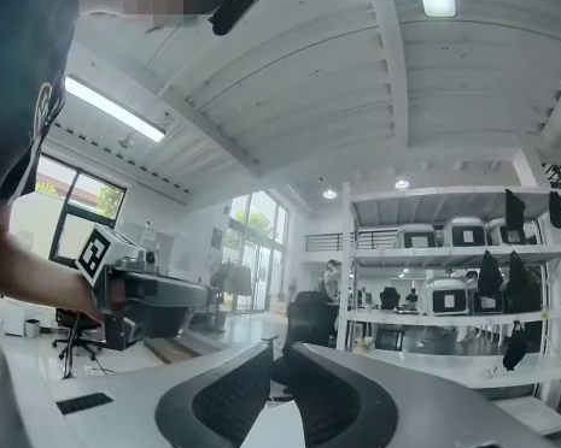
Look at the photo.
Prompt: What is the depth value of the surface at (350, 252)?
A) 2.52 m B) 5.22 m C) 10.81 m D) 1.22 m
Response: D)

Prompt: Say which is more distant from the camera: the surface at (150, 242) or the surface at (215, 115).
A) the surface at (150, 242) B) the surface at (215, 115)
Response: A)

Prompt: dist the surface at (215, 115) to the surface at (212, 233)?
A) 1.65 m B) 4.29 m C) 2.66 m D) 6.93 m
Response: C)

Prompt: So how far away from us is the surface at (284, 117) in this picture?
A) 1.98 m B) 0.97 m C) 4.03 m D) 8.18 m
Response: A)

